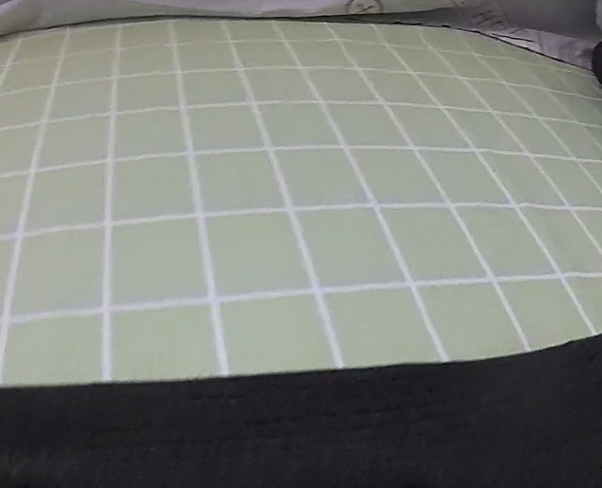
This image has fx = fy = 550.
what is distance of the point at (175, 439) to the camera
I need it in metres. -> 0.134 metres
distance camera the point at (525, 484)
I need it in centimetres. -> 13.5 centimetres
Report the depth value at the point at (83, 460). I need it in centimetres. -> 12.6 centimetres
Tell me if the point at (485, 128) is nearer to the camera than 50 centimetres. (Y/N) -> Y
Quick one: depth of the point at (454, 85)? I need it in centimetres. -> 35.2 centimetres
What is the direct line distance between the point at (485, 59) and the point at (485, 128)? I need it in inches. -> 4.6 inches
